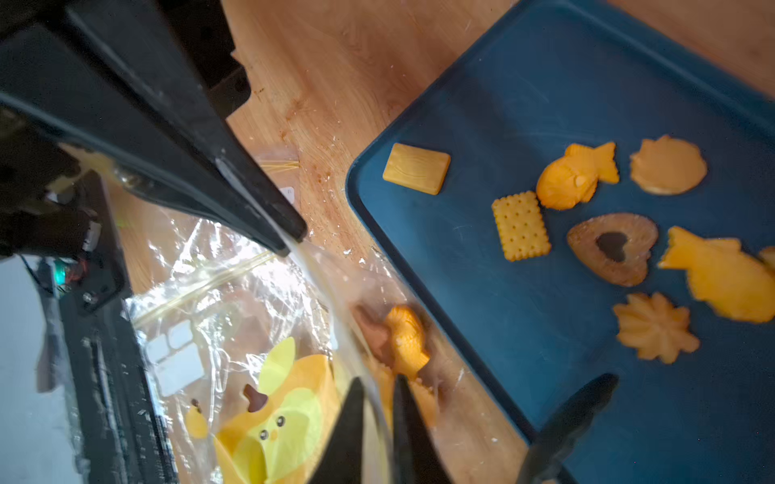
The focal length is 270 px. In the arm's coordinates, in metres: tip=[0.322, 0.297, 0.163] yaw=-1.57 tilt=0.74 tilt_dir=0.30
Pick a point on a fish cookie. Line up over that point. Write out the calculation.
Fish cookie: at (404, 335)
Spot straight below the gripper: (423, 342)
Offset right in the picture: about -0.015 m
Offset up in the picture: about 0.005 m
Picture right, in the arm's axes = (cos(yaw), sin(yaw)) = (cos(-1.57), sin(-1.57)) = (0.001, -1.000)
Picture up, in the arm's axes = (-sin(yaw), cos(yaw)) = (1.000, 0.001)
Move = offset right * picture right + offset up * picture up = -0.015 * (0.001, -1.000) + 0.005 * (1.000, 0.001) = (0.005, 0.015) m
Goal = tip + move = (0.322, 0.297) + (0.005, 0.015) = (0.327, 0.312) m
Length of the move = sqrt(0.005^2 + 0.015^2) = 0.016 m
Lined up to begin with (within 0.02 m)? 0.016 < 0.02, so yes
